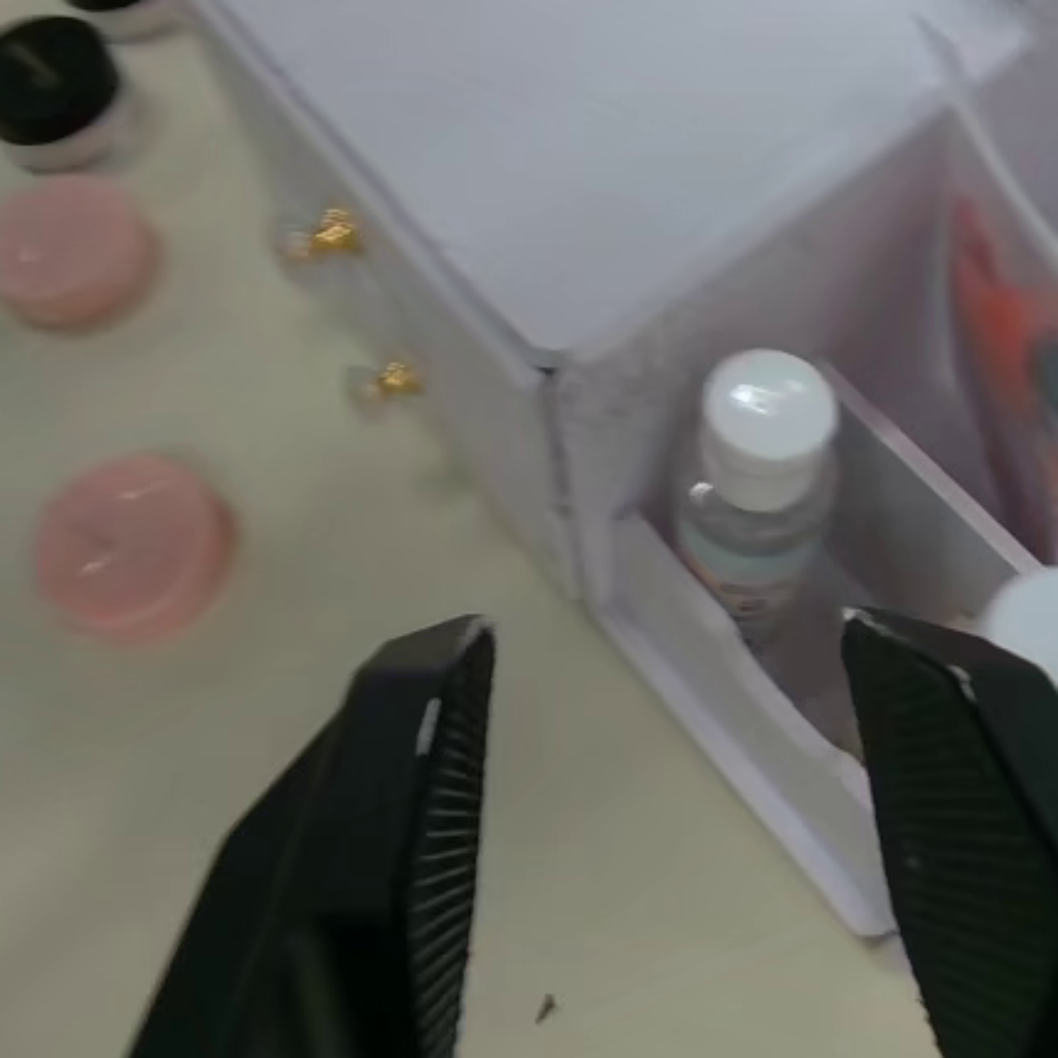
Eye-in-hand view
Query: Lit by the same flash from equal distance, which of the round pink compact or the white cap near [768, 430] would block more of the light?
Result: The round pink compact.
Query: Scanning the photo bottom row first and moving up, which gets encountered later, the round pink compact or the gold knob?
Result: The gold knob.
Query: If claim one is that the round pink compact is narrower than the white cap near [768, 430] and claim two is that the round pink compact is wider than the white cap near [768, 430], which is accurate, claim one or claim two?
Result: Claim two.
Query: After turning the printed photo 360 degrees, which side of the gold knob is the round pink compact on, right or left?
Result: Left.
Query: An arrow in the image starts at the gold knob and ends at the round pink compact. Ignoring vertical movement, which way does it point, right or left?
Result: Left.
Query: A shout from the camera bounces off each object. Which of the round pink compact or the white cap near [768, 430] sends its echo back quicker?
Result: The white cap.
